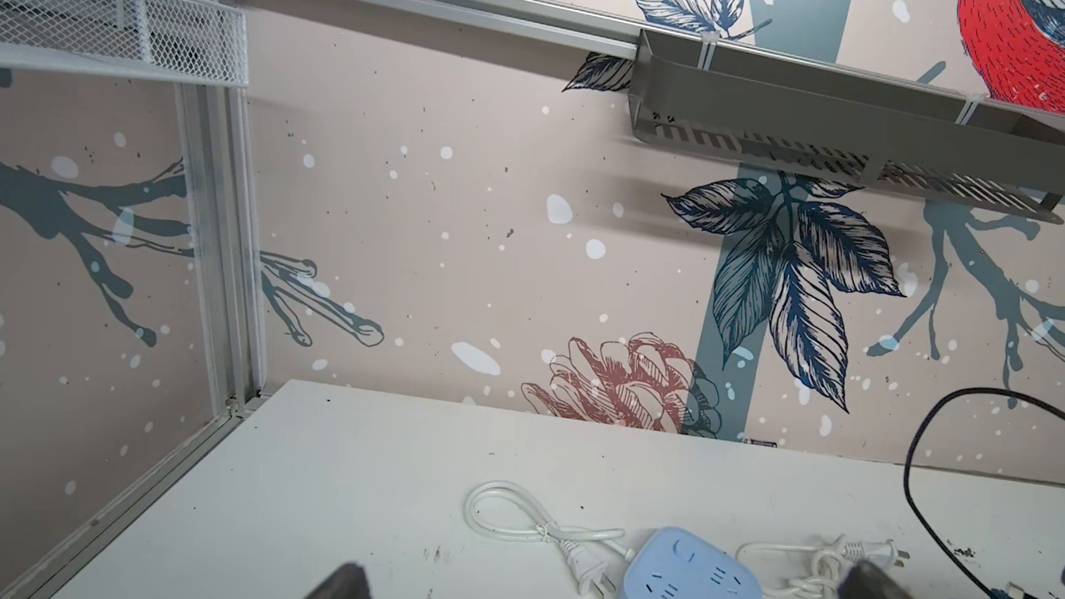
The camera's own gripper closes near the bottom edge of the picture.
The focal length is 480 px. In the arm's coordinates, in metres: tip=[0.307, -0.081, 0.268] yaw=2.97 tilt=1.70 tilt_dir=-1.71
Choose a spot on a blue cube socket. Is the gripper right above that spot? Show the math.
Blue cube socket: pixel (689, 592)
Where the gripper would land: below the picture
Offset right in the picture ≈ 0.112 m
Offset up in the picture ≈ 0.214 m
Picture right, in the arm's axes = (cos(yaw), sin(yaw)) = (cos(2.97), sin(2.97)) = (-0.985, 0.171)
Picture up, in the arm's axes = (-sin(yaw), cos(yaw)) = (-0.171, -0.985)
Move = offset right × picture right + offset up × picture up = 0.112 × (-0.985, 0.171) + 0.214 × (-0.171, -0.985) = (-0.147, -0.192) m
Goal = tip + move = (0.307, -0.081) + (-0.147, -0.192) = (0.160, -0.273) m
Distance to move = √((-0.147)² + (-0.192)²) = 0.242 m
Lined up (within 0.02 m)? 0.242 ≥ 0.02, so no
